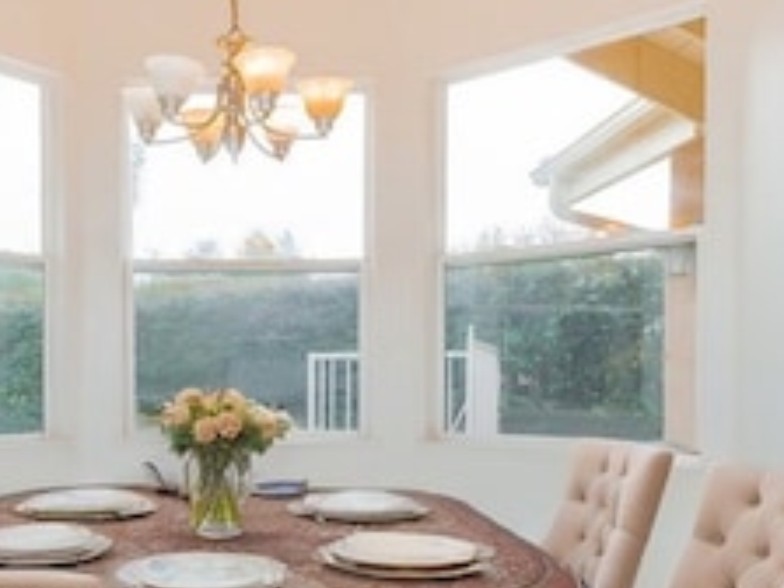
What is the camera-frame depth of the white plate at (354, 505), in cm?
246.6
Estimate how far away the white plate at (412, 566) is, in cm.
180.0
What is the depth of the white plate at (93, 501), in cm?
248.6
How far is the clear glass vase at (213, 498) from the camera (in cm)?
219.1
